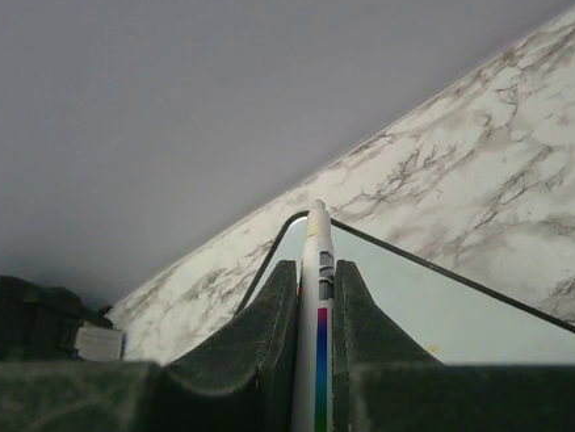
Distance between point x=292, y=423 and point x=299, y=117 please
A) 26 in
B) 15 in
A
Quick one: point x=299, y=117 nearer the lens than point x=22, y=256?
A) No
B) Yes
B
From where this photo was taken, how far away is point x=70, y=323?
A) 18 in
B) 34 in
B
So how much further back is point x=558, y=248 than point x=292, y=423, then?
A) 9 in
B) 15 in
B
Now find how far point x=70, y=323 is from point x=558, y=248.
A) 29 in
B) 19 in
C) 13 in
D) 9 in
A
Compute the depth of point x=492, y=30 in camera coordinates.
A) 19 in
B) 13 in
C) 9 in
D) 26 in
D
